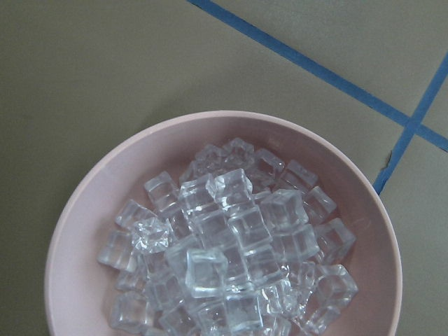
The ice at pixel (207, 265) is roughly 0.027 m across.
The range from the camera to the ice at pixel (207, 265) is 0.220 m.
The pink bowl at pixel (80, 292) sits 0.207 m from the camera.
